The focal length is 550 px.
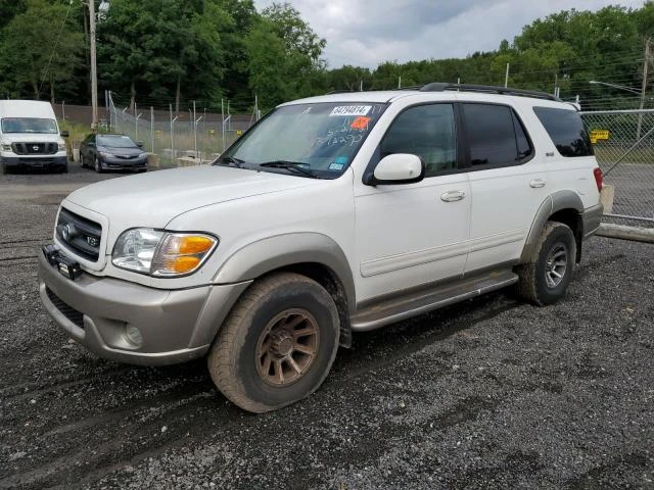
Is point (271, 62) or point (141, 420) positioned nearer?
point (141, 420)

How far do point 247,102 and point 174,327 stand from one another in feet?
231

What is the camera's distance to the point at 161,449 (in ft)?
9.36

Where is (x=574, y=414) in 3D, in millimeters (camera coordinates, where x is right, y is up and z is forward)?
(1468, -1008, 3248)

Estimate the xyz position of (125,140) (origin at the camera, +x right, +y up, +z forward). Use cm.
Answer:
(-744, 386, 2022)

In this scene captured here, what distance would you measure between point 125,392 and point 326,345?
51.1 inches

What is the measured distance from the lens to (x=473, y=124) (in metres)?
4.25

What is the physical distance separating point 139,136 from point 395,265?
84.8 ft

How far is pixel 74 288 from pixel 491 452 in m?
2.39

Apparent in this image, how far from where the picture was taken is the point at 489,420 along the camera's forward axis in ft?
10.4

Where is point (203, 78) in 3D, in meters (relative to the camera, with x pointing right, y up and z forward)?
(-13.93, 18.90, 62.03)

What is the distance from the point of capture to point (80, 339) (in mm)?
2998

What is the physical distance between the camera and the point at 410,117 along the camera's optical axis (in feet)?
12.6

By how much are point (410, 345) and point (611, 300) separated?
2.52m

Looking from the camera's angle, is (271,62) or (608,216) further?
(271,62)

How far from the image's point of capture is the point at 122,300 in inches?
108

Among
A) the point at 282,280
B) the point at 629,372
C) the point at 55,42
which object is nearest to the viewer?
the point at 282,280

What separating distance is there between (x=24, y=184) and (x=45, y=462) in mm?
14926

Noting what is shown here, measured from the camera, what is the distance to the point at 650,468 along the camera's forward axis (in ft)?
9.05

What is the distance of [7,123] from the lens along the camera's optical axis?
59.8 ft

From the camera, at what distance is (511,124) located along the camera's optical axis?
461cm

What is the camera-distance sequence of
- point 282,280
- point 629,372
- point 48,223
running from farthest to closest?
point 48,223 > point 629,372 > point 282,280

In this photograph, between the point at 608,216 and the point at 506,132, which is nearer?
the point at 506,132
